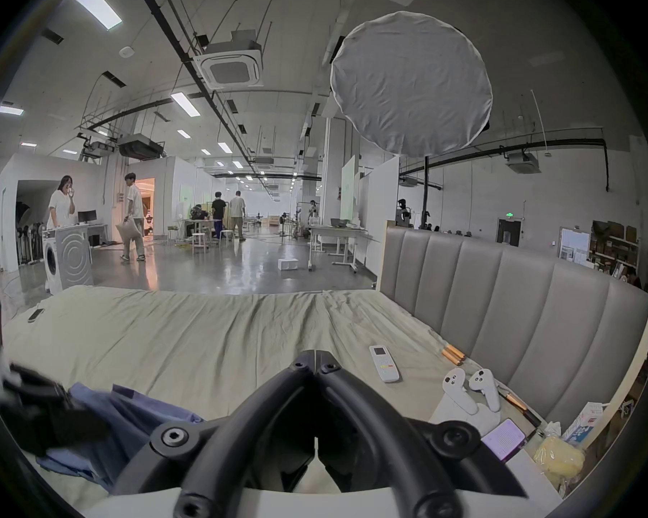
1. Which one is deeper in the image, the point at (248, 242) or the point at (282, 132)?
point at (282, 132)
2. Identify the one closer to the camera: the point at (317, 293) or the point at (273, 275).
point at (317, 293)
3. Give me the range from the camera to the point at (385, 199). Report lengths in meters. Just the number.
2.78
